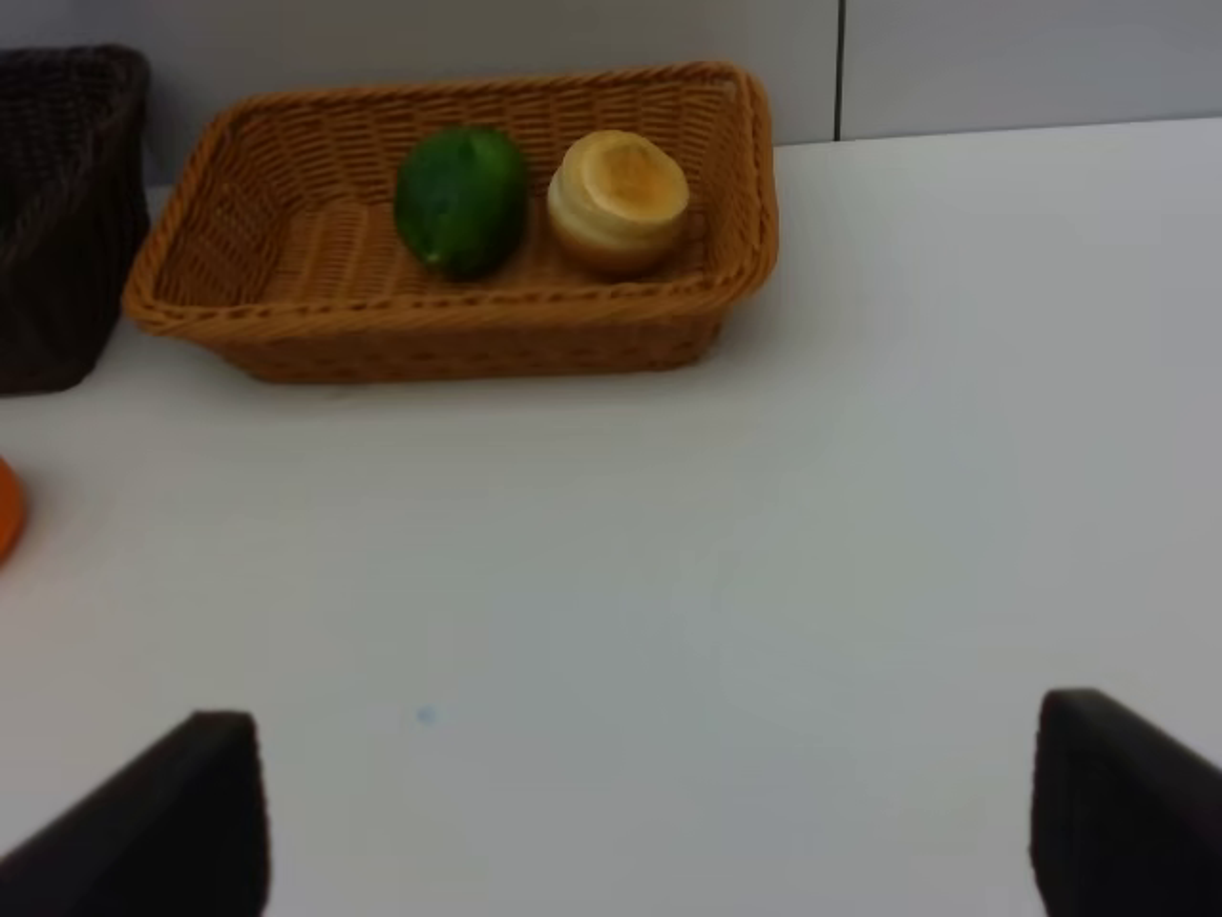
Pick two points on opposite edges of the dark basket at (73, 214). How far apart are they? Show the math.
True size ≈ 18.1 cm
Edges: (74, 48), (74, 384)
Size in the image = 384 - 48 = 336 px
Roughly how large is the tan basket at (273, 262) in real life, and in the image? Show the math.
True size ≈ 29.2 cm
Edges: (140, 255), (776, 208)
Size in the image = sqrt((776 - 140)^2 + (255 - 208)^2) = 638 px
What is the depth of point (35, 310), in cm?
53.6
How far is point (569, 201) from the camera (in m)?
0.55
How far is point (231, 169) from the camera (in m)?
0.61
